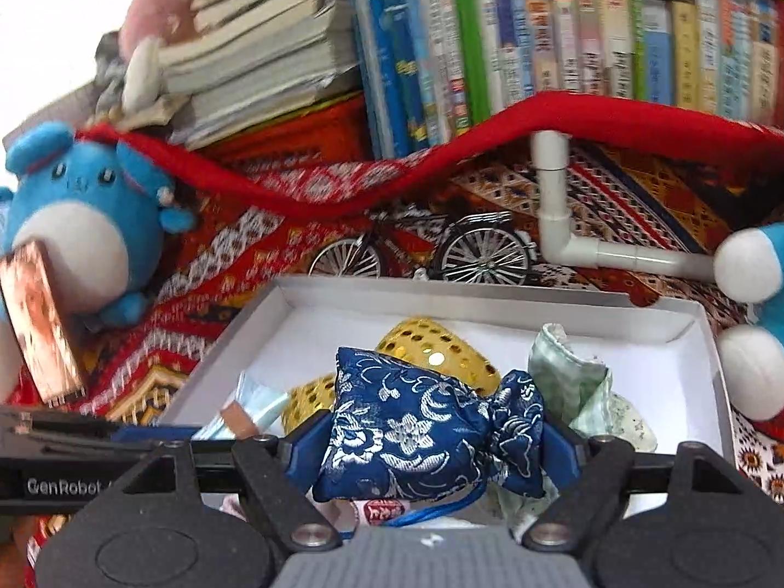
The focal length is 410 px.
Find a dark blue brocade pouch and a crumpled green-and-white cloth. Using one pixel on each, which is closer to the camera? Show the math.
Dark blue brocade pouch: at (416, 431), depth ~ 11.8 cm
Crumpled green-and-white cloth: at (575, 376), depth ~ 15.0 cm
Comparison: 11.8 < 15.0
Closer: dark blue brocade pouch
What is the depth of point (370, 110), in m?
0.297
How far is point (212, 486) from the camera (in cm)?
7.8
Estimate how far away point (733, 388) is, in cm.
17.2
